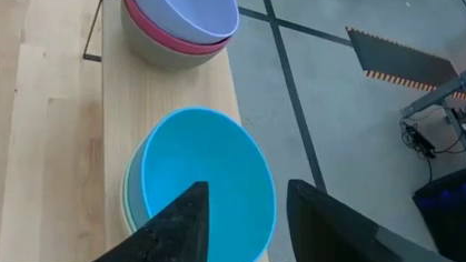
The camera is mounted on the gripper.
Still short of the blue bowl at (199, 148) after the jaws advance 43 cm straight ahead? no
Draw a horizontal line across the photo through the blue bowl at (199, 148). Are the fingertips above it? no
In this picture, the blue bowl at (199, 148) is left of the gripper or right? left
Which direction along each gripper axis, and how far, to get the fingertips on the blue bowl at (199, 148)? left 2.2 cm, down 8.7 cm and forward 24.4 cm
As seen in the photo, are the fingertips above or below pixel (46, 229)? above
